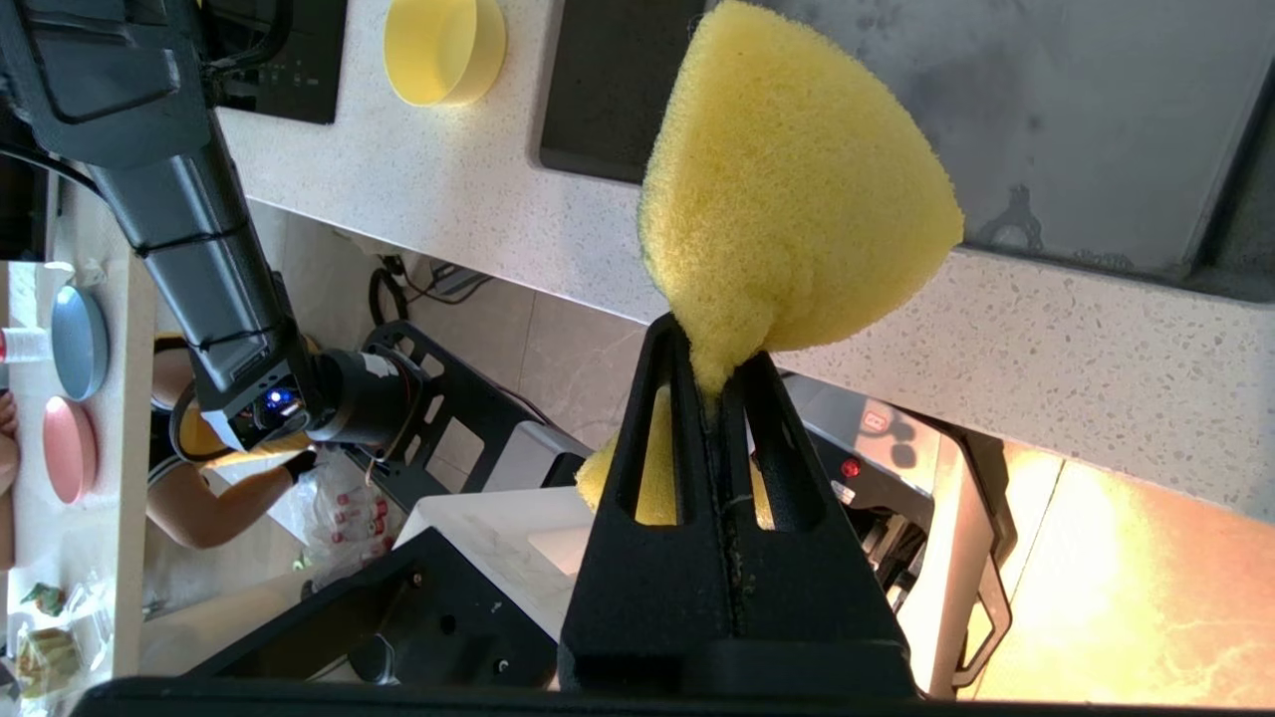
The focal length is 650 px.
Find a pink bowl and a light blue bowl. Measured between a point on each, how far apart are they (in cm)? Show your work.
Pink bowl: pixel (68, 429), depth ≈ 113.6 cm
Light blue bowl: pixel (77, 332), depth ≈ 108.1 cm
Difference across the image ≈ 18.2 cm
Depth difference = 113.6 - 108.1 = 5.5 cm
Total distance = √(difference across the image² + depth difference²) = √(18.2² + 5.5²) = 19.0 cm
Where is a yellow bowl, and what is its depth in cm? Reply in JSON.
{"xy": [444, 33], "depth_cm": 58.4}
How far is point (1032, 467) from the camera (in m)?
1.115
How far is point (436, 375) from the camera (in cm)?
64.1
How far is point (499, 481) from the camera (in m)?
0.580
